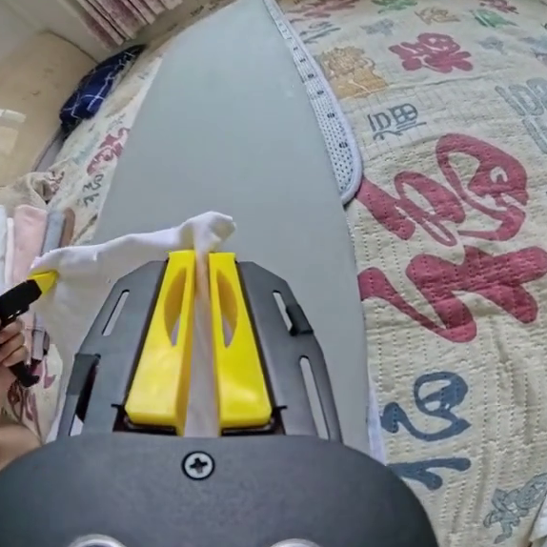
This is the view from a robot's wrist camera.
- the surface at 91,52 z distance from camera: 151 centimeters
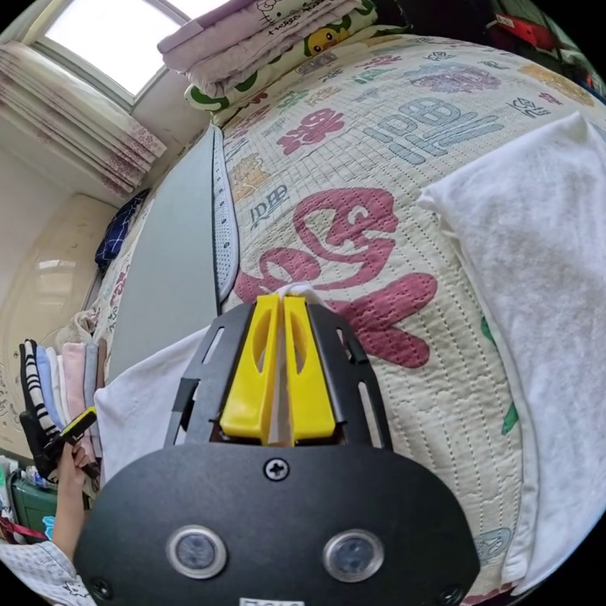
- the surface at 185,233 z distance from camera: 51 centimeters
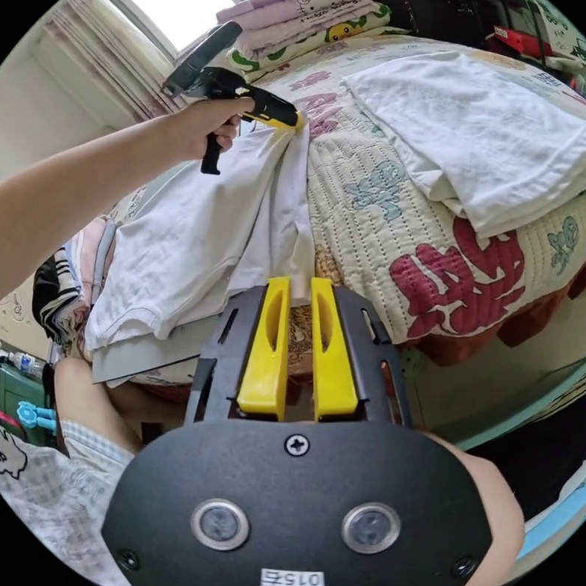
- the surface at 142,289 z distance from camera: 37 centimeters
